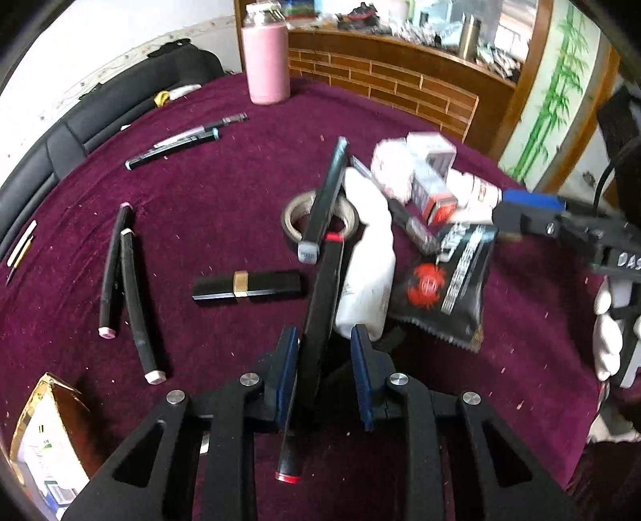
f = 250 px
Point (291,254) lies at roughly 0.18 m from the camera.
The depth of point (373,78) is 0.68 m.
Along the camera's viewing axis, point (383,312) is 0.14 m out.
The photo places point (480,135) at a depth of 0.62 m.
